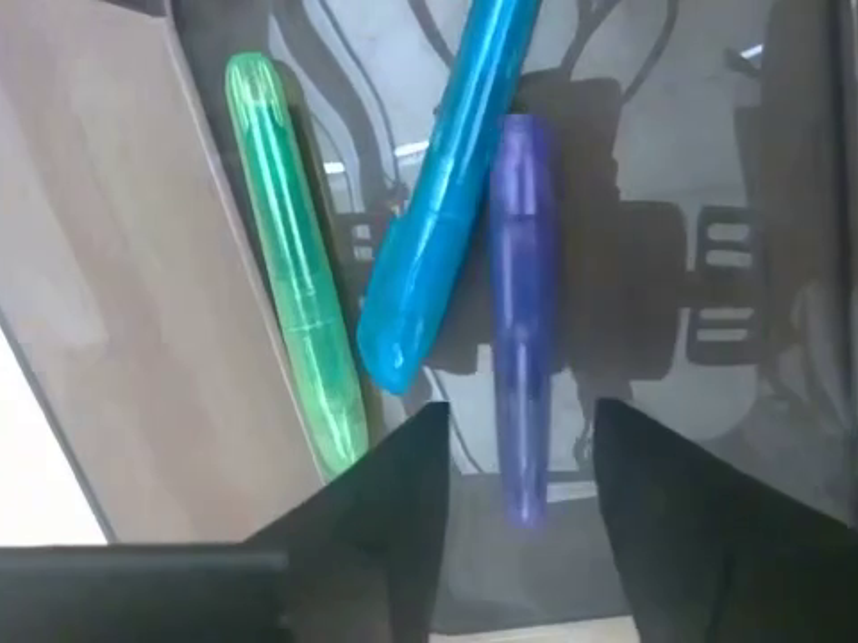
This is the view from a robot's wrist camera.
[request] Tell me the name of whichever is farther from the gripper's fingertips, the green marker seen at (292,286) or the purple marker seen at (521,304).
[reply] green marker
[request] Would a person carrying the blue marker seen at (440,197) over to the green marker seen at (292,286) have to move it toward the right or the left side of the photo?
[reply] left
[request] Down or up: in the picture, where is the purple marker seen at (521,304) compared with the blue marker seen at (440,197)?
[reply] down
